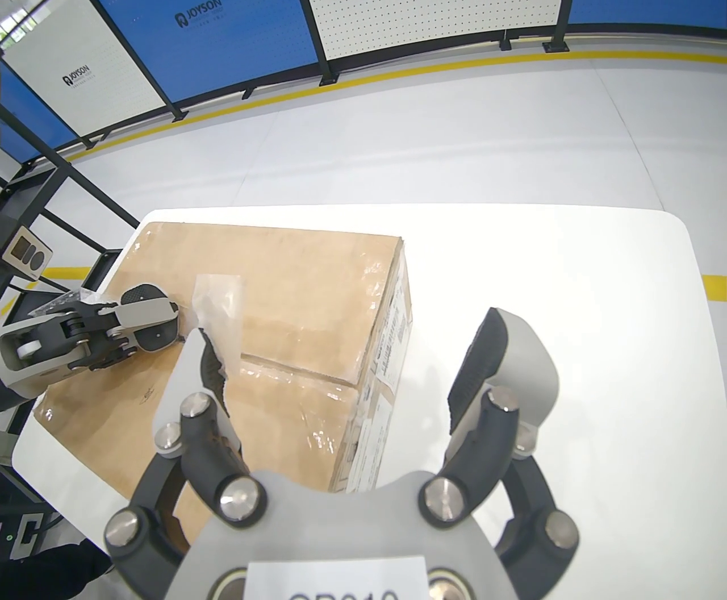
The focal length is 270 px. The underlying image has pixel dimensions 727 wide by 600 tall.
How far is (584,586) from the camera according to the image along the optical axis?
21.1cm

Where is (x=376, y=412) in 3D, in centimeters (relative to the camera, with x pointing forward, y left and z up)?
(23.3, -2.0, -9.4)

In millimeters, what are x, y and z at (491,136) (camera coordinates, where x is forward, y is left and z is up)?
(1256, -662, 789)

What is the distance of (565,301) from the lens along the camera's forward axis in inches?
12.52

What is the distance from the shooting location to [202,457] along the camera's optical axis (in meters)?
0.069

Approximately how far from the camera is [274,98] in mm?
1895

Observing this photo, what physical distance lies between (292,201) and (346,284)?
49.96 inches

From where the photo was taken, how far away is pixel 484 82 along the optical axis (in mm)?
1467

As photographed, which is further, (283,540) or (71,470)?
(71,470)

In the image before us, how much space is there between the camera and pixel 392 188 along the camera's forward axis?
4.058 feet

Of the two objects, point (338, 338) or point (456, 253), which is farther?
point (456, 253)

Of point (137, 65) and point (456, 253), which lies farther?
point (137, 65)

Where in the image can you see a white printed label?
(389, 348)

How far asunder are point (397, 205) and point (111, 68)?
292.0 centimetres

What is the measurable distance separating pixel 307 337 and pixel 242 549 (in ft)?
0.489

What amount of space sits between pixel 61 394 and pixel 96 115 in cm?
331.6

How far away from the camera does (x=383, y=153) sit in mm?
1362

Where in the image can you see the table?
(539, 273)

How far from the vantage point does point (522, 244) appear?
1.196 feet

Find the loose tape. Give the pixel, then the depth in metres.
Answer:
(216, 294), 0.120 metres
